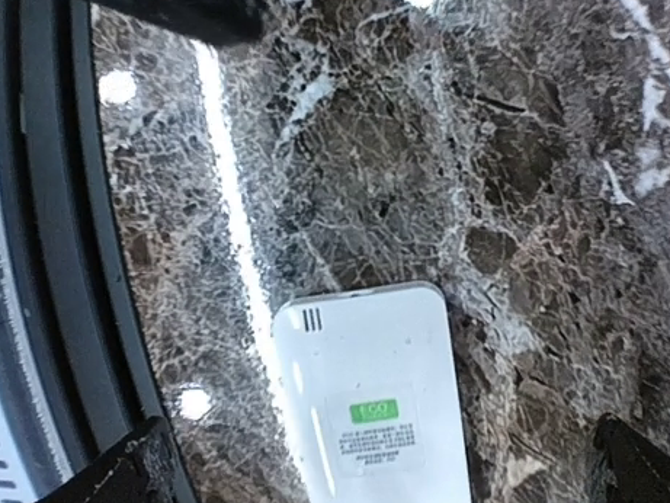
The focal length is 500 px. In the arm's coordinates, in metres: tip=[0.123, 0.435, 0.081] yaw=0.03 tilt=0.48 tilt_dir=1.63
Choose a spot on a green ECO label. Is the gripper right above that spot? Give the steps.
Green ECO label: pixel (381, 410)
Spot straight below the gripper: (383, 374)
Offset right in the image ≈ 0.000 m
Offset up in the image ≈ -0.013 m
Image right, in the arm's axes = (cos(yaw), sin(yaw)) = (cos(0.03), sin(0.03)) = (1.000, 0.030)
Image up, in the arm's axes = (-sin(yaw), cos(yaw)) = (-0.030, 1.000)
Move = offset right × image right + offset up × image up = 0.000 × (1.000, 0.030) + (-0.013) × (-0.030, 1.000) = (0.000, -0.013) m
Goal = tip + move = (0.123, 0.435) + (0.000, -0.013) = (0.123, 0.422) m
Length of the move = √(0.000² + (-0.013)²) = 0.013 m
Lined up (within 0.02 m)? 0.013 < 0.02, so yes
